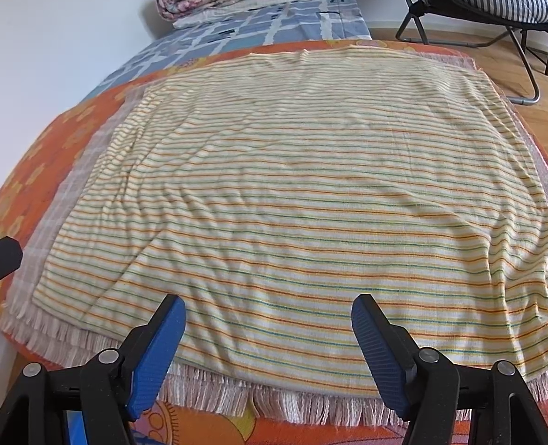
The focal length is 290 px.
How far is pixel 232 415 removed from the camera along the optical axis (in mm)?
150

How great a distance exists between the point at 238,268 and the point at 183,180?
12.8 centimetres

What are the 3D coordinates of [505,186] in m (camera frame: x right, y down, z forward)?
(0.212, -0.033, 0.199)

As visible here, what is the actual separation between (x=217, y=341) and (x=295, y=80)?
0.339 m

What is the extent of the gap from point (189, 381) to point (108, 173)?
0.285 metres

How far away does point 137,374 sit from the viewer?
63mm

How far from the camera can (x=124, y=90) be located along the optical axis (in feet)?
1.920

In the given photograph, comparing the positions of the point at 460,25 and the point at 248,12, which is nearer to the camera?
the point at 248,12

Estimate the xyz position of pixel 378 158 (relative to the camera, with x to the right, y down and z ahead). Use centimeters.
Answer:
(9.5, -5.8, 24.5)

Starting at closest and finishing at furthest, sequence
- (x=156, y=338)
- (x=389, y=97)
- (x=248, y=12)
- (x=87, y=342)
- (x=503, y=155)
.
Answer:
(x=156, y=338)
(x=87, y=342)
(x=503, y=155)
(x=389, y=97)
(x=248, y=12)

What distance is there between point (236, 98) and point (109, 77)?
0.911m

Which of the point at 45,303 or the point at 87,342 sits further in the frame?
the point at 45,303

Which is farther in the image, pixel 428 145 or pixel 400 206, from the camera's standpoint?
pixel 428 145

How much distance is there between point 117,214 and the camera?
0.891ft

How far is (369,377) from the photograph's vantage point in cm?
14.5

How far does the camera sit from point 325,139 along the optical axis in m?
0.273

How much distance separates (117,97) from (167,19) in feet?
2.708

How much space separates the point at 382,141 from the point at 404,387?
24.2cm

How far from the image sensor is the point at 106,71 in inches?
36.36

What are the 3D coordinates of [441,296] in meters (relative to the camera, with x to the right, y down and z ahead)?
(0.109, 0.048, 0.160)

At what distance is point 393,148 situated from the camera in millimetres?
249

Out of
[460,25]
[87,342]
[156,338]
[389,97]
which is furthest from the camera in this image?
[460,25]

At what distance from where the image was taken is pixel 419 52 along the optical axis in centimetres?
37.2
